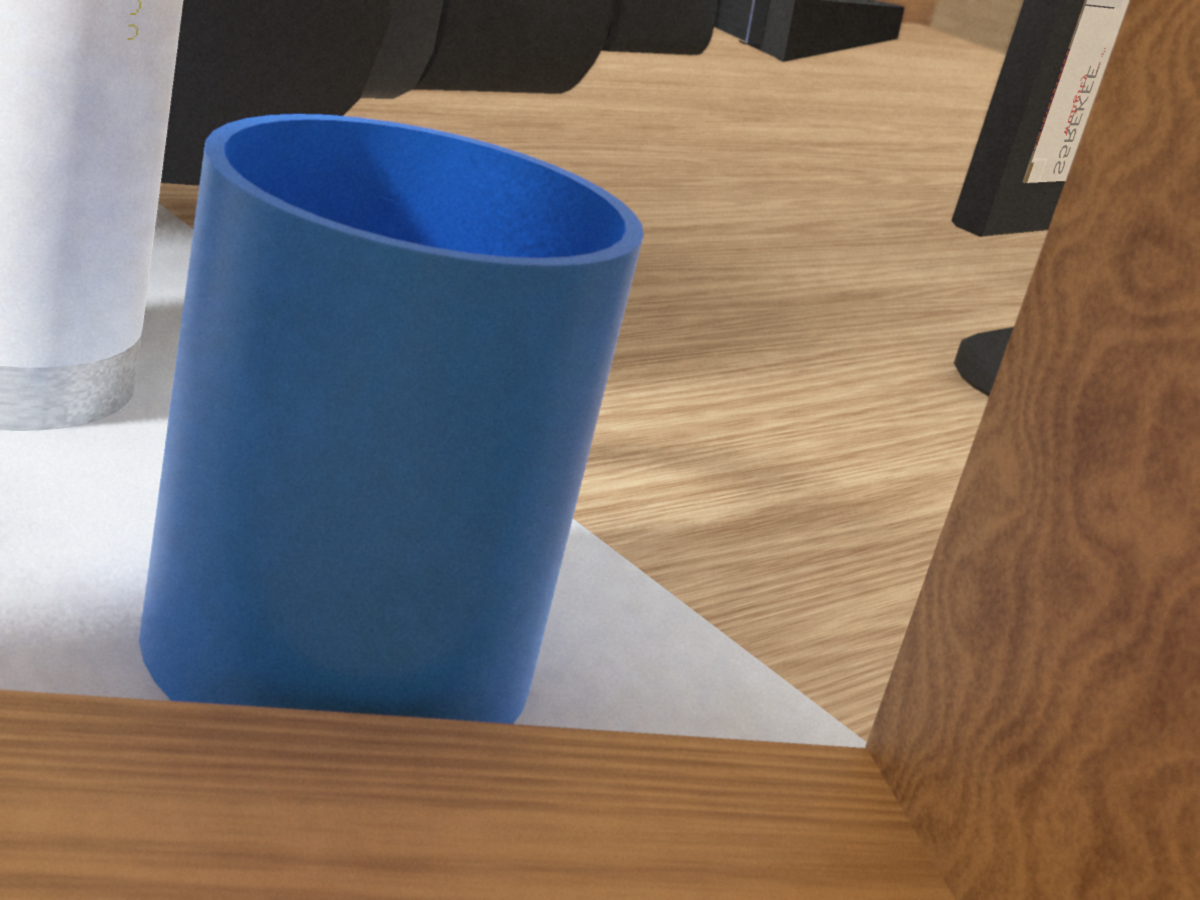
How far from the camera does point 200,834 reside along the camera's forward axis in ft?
0.737

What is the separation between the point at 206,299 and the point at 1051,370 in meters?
0.128

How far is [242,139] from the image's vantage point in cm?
27.1

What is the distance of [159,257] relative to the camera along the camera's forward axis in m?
0.463

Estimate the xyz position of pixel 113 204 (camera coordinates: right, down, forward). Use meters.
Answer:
(-0.101, -0.051, 0.340)

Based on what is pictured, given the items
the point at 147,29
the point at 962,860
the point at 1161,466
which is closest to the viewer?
the point at 1161,466

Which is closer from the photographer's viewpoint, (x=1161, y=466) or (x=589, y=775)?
(x=1161, y=466)

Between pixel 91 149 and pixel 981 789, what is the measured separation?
0.698 feet

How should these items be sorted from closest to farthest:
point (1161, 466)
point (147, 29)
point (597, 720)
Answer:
point (1161, 466) < point (597, 720) < point (147, 29)

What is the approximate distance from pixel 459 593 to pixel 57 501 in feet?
0.357

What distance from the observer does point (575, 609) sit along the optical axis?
33.5cm

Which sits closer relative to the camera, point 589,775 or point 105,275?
point 589,775

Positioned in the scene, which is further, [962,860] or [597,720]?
[597,720]

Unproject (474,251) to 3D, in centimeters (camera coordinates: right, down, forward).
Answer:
(-2.3, -3.7, 30.3)

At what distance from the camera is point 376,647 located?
0.261 m

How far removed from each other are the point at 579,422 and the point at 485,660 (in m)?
0.043

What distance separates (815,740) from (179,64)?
23.0 centimetres

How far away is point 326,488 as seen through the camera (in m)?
0.249

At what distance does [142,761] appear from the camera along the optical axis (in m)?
0.236

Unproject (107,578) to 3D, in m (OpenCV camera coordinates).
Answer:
(-0.092, 0.024, 0.305)

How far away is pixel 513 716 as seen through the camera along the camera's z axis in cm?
29.1

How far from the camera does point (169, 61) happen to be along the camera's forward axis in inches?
13.47

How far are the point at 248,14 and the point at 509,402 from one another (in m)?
0.203
